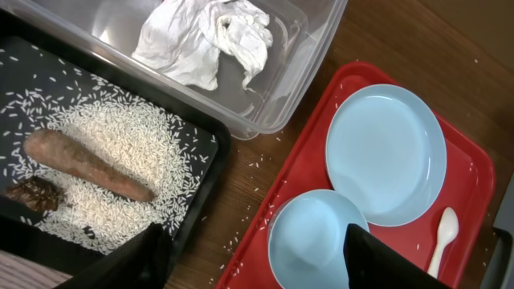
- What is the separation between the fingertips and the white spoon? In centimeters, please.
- I'd put it at 39.0 cm.
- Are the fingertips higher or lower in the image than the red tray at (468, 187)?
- The fingertips are lower in the image.
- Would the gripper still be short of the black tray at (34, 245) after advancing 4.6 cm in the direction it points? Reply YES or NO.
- YES
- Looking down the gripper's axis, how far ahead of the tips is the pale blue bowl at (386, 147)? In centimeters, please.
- 24.9 cm.
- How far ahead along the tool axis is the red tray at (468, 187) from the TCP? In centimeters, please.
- Something like 24.9 cm.
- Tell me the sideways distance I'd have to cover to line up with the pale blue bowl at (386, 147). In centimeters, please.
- 17.7 cm to the right, roughly.
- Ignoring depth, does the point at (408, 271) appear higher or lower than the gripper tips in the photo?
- In the photo, the point at (408, 271) appears lower than the gripper tips.
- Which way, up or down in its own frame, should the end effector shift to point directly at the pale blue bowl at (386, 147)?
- For pointing at the pale blue bowl at (386, 147), the required vertical shift in the end effector's frame is down.
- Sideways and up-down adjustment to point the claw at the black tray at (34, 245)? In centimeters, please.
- The offset is 21.0 cm to the left and 12.0 cm down.
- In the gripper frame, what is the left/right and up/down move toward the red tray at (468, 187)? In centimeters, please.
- Aligning the claw with the red tray at (468, 187) in the tool frame takes 31.6 cm to the right and 15.4 cm down.
